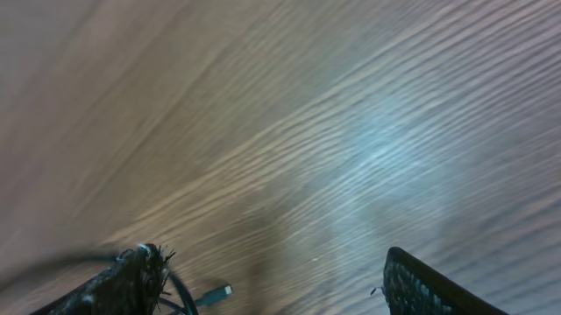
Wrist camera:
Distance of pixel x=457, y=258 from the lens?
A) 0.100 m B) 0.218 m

B

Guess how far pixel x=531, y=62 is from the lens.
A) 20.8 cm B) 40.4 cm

A

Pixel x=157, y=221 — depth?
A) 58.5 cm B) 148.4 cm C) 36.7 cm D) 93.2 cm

C

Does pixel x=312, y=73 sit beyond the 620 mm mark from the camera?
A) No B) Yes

A

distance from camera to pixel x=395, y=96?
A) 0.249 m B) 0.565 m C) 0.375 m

A

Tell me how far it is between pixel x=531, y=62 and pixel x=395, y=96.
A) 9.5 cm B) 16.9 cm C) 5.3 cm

A

